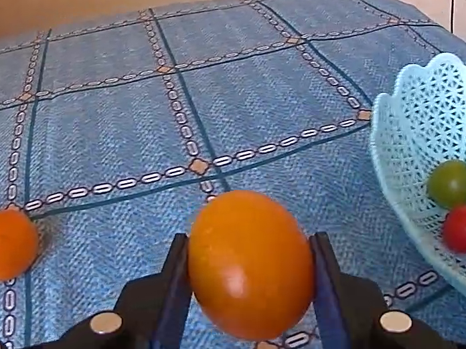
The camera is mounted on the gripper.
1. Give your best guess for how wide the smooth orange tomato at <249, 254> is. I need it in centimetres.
Something like 3.4 cm.
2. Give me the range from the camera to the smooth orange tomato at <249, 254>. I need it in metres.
Its depth is about 0.102 m.
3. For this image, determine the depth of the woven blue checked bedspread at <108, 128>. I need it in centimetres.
Estimated at 28.6 cm.
